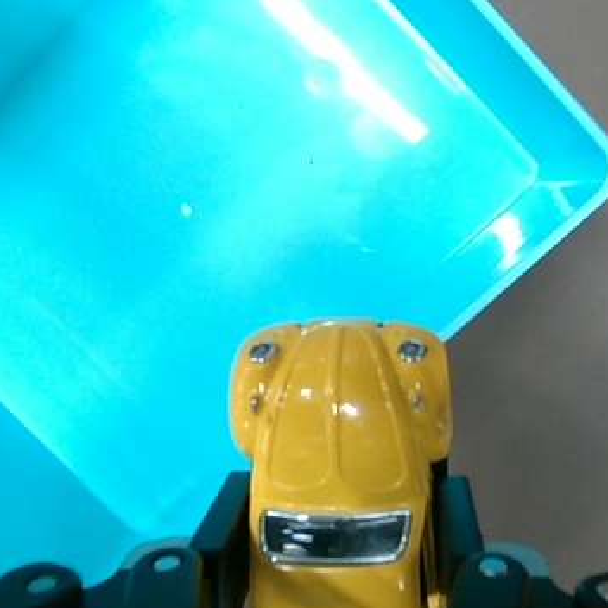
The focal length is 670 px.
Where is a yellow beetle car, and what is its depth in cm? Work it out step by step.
Position in the image: (339, 403)
Endpoints: (251, 505), (429, 505)
Size in the image = 429 - 251 = 178 px
Physical size: about 3.6 cm
Distance = focal length * physical size / size in the image = 670 * 3.6 / 178 = 13.6 cm
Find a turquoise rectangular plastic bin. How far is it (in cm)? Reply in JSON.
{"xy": [163, 109], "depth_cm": 34.3}
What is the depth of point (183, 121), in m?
0.34
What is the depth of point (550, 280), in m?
0.34
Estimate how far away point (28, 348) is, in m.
0.37
